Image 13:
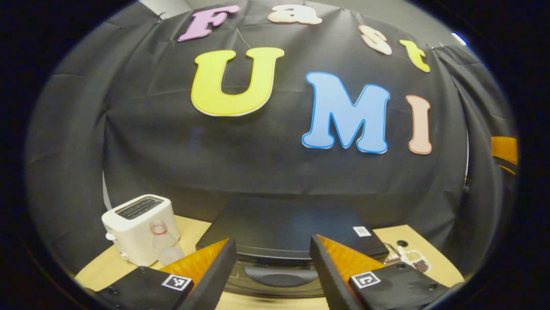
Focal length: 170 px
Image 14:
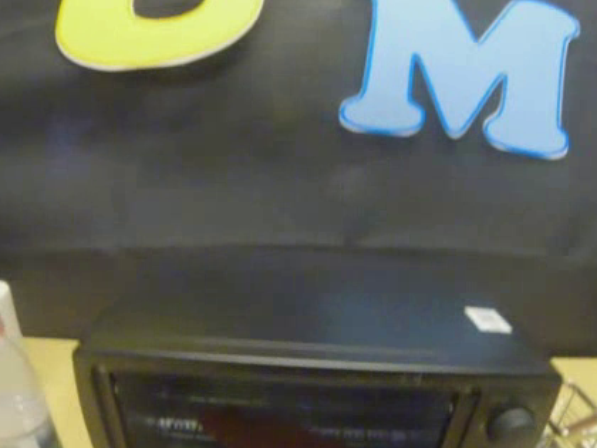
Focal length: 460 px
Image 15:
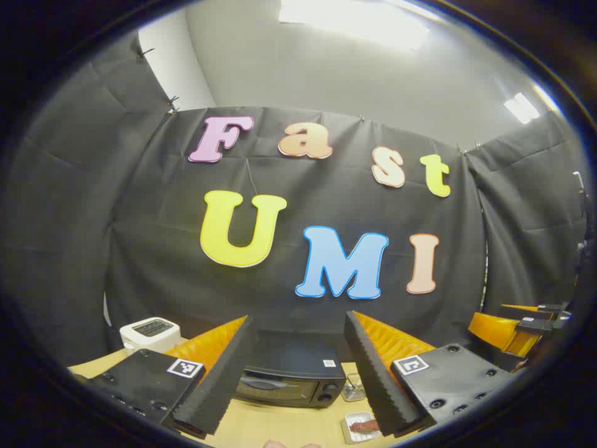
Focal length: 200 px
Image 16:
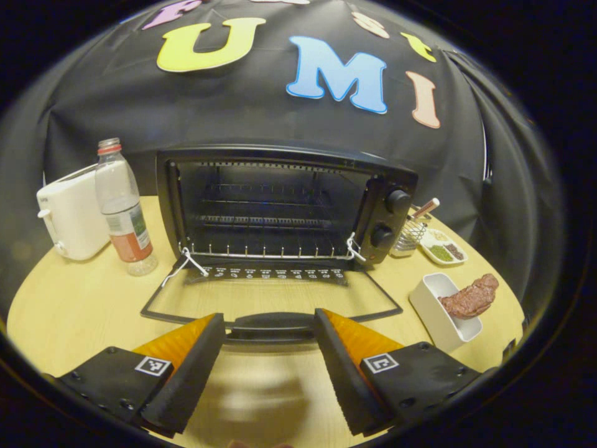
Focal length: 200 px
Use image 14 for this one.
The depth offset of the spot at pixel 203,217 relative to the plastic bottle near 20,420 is 36 centimetres.
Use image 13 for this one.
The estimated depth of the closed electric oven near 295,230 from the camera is 29 centimetres.
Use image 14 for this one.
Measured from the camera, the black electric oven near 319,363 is 27 centimetres away.
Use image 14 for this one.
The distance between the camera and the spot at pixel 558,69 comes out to 59 centimetres.
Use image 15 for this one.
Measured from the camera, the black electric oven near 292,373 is 36 centimetres away.
